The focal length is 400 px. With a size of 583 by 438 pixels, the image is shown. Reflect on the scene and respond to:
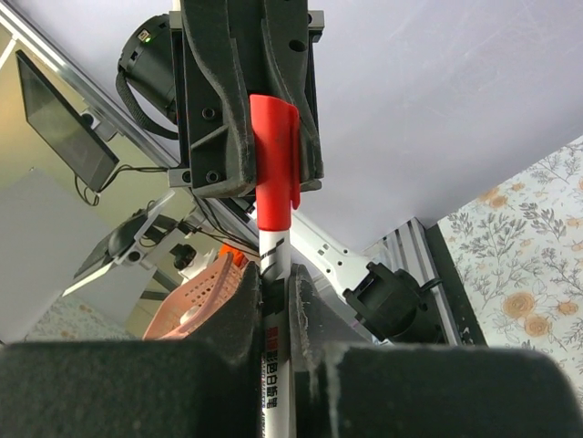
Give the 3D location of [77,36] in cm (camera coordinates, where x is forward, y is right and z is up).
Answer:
(68.0, -37.5, 32.1)

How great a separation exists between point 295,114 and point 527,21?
0.667m

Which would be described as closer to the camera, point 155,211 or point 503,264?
point 503,264

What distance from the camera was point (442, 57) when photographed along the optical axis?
0.649 meters

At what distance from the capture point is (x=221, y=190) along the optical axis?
6.27 inches

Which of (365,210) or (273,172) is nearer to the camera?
(273,172)

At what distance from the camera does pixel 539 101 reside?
67.0cm

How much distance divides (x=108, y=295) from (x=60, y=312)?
1.102 feet

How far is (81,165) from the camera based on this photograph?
754 millimetres

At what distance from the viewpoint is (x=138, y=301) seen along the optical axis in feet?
8.485

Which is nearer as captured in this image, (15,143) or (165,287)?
(15,143)

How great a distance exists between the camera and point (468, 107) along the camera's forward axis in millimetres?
685

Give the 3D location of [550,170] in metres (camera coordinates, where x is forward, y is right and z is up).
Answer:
(0.637, 0.415, 0.078)

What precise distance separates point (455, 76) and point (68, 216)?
8.033 ft

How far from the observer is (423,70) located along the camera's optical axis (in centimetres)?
66.1

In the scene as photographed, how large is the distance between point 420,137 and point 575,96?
25.1 centimetres

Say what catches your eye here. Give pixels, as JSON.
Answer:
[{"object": "white barrel", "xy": [275, 384]}]

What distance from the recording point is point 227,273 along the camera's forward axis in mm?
839
